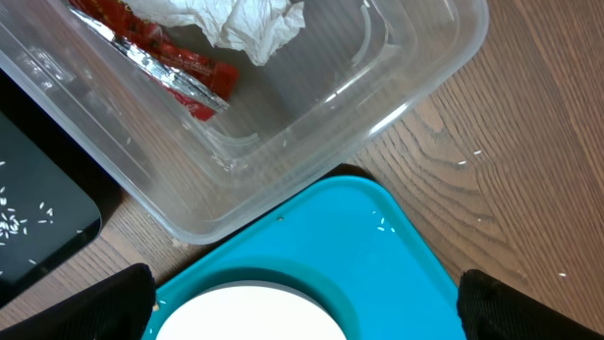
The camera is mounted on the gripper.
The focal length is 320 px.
please estimate depth for the surface at (567,125)
Roughly is fine.

259 millimeters

In this image, is the surface at (235,321) over 600 millimeters away from the camera? Yes or no?

no

What's the distance between the surface at (567,125) and the surface at (235,321)? Roughly is fine.

334 millimeters

What's the distance from my viewpoint to the surface at (470,198)? Roughly is fine.

278 millimeters

distance the surface at (587,242) and the surface at (583,265)
Roughly is fine.

26 millimeters

How far is the surface at (587,242) from where the picture was taken? Roughly is fine.

294 millimeters

please estimate depth for the surface at (369,201)
Roughly is fine.

275 millimeters

